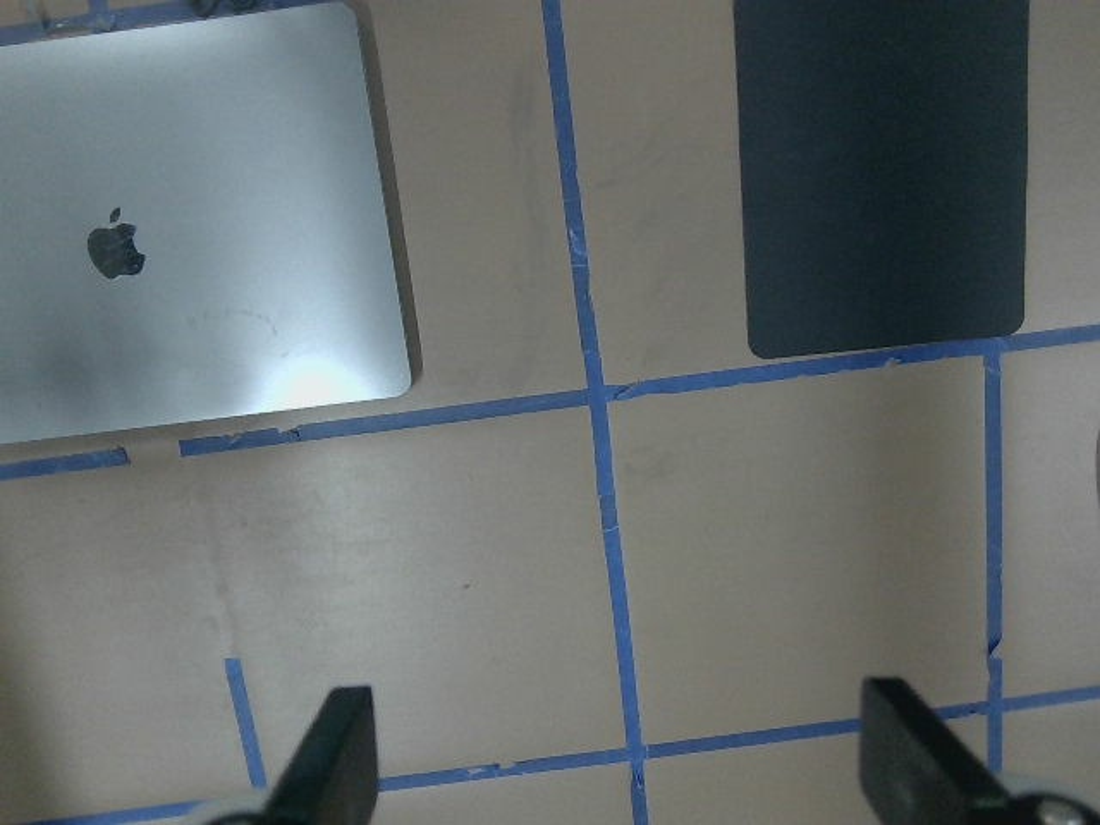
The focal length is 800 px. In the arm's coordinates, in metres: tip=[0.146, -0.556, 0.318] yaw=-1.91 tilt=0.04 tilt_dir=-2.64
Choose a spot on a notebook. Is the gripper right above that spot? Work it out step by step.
Notebook: at (189, 241)
Spot straight below the gripper: (563, 443)
Offset right in the image: about -0.207 m
Offset up in the image: about 0.123 m
Image right, in the arm's axes = (cos(yaw), sin(yaw)) = (cos(-1.91), sin(-1.91)) = (-0.333, -0.943)
Image up, in the arm's axes = (-sin(yaw), cos(yaw)) = (0.943, -0.333)
Move = offset right * image right + offset up * image up = -0.207 * (-0.333, -0.943) + 0.123 * (0.943, -0.333) = (0.185, 0.154) m
Goal = tip + move = (0.146, -0.556) + (0.185, 0.154) = (0.331, -0.402) m
Distance to move = sqrt(0.185^2 + 0.154^2) = 0.241 m
Lined up (within 0.02 m)? 0.241 >= 0.02, so no
